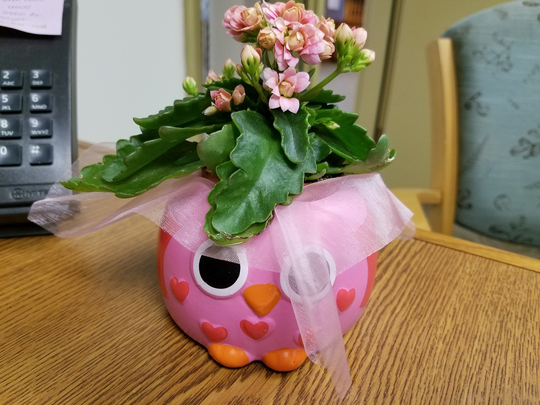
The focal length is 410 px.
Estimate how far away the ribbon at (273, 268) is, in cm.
19.3
